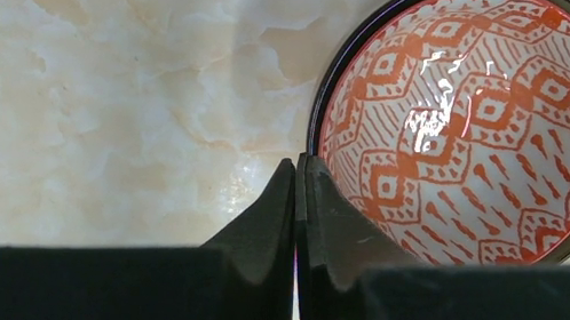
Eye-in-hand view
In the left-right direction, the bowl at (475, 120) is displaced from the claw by 0.069 m to the right.
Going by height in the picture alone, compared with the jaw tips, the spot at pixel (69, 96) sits higher.
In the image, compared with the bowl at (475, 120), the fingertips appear lower.
